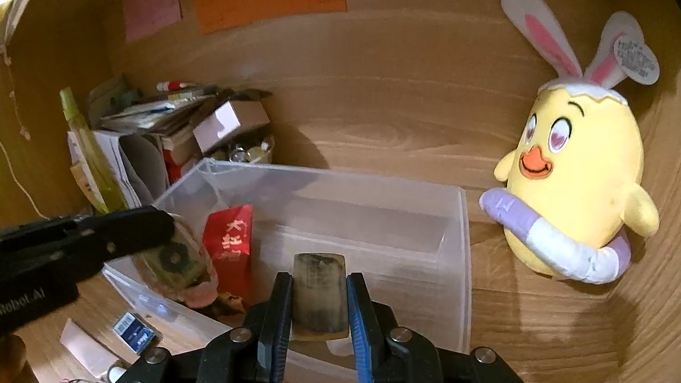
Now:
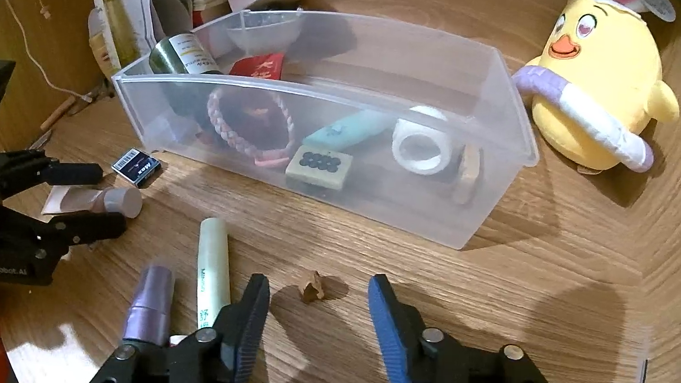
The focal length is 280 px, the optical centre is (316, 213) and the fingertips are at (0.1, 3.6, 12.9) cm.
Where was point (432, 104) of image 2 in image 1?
[400, 245]
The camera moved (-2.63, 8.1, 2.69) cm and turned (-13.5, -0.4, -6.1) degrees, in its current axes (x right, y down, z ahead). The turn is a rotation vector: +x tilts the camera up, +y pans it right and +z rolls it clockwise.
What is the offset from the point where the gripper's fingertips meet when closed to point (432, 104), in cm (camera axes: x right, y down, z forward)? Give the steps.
In image 1: (400, 245)
Lens distortion: too large to triangulate
Depth by eye ~ 23.2 cm
Right of the camera ~ 10.9 cm
Down from the camera ~ -10.3 cm
From the fingertips = (right, down, depth) - fingertips = (10.9, -10.3, 23.2) - (0.1, 3.6, 12.9) = (10.8, -13.9, 10.3) cm
Is that point where the fingertips would close? no
